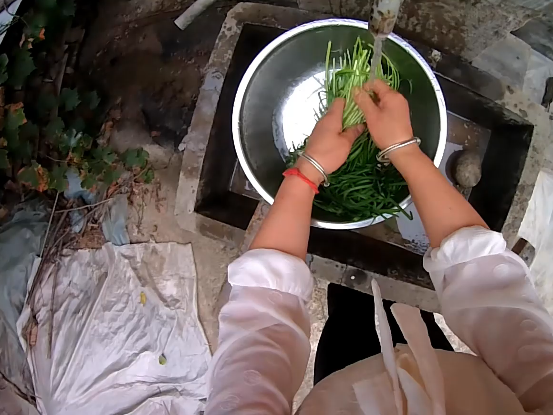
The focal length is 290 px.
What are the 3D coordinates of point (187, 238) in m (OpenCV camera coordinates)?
(-0.431, 0.147, 1.369)

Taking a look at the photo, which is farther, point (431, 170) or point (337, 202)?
point (337, 202)

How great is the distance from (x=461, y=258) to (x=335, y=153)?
0.206m

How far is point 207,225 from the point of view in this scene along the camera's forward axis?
67.3 cm

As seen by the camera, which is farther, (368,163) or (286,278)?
(368,163)

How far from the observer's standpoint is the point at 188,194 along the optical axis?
0.663 m

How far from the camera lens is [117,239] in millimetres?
1399

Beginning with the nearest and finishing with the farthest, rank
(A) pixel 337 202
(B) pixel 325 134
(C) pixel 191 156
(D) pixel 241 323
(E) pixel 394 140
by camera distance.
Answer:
(D) pixel 241 323 < (E) pixel 394 140 < (B) pixel 325 134 < (A) pixel 337 202 < (C) pixel 191 156

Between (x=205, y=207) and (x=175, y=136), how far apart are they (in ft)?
2.397

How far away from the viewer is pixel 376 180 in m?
0.471

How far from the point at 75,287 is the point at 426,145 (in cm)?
188.6

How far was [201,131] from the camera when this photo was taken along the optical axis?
24.52 inches

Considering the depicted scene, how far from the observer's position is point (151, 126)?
4.350 feet

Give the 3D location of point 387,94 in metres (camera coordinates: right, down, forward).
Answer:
(0.144, -0.152, 0.352)

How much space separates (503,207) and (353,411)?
0.557m

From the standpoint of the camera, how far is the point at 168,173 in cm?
132.7

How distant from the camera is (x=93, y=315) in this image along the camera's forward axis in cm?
137.4

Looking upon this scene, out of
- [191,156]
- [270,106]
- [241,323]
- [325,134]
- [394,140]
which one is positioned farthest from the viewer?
[191,156]

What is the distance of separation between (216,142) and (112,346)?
143.1 centimetres

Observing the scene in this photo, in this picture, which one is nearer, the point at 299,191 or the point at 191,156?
the point at 299,191

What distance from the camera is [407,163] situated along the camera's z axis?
1.122 ft

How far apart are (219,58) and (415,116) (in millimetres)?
425

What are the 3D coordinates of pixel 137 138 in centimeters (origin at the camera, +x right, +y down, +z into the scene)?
(-67.9, -33.1, 128.5)
